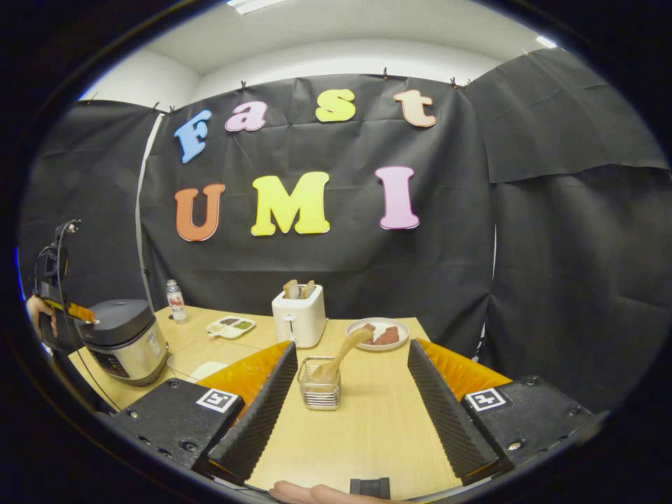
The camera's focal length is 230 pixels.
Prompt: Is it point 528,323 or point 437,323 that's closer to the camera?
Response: Point 528,323

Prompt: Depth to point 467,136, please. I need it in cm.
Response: Approx. 82.1 centimetres

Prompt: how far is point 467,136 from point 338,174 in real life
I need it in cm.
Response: Approx. 68.6 centimetres

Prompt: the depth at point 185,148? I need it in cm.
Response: Approx. 91.7 centimetres

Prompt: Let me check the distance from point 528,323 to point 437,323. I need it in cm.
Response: Approx. 42.9 centimetres

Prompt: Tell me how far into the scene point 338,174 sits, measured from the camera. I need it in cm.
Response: Approx. 92.7 centimetres

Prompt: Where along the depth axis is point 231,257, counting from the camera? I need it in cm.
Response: Approx. 94.4 centimetres

